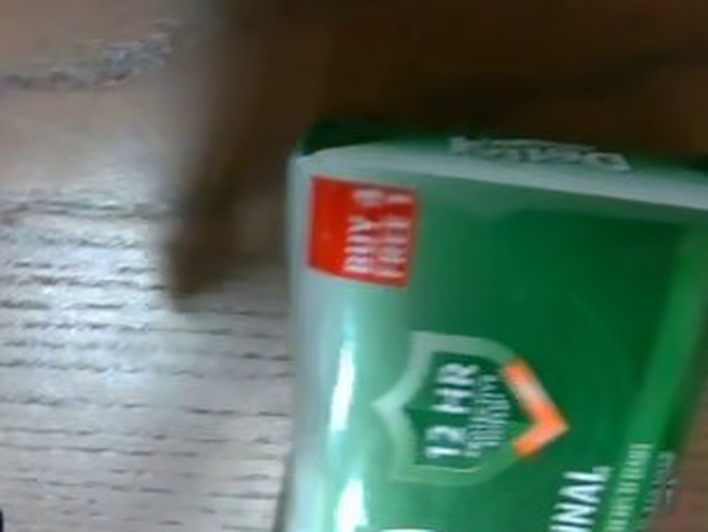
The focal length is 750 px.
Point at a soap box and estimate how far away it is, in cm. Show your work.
Pixel: (510, 419)
Opposite edges: (297, 386), (684, 443)
Span in the image = √((684 − 297)² + (443 − 386)²) = 391 px
Actual span ≈ 4.9 cm
Distance = focal length × actual span ÷ span in the image = 750 × 4.9 ÷ 391 = 9.4 cm
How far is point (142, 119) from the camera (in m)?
0.11
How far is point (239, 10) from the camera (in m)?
0.10
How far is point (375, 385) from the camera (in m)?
0.09
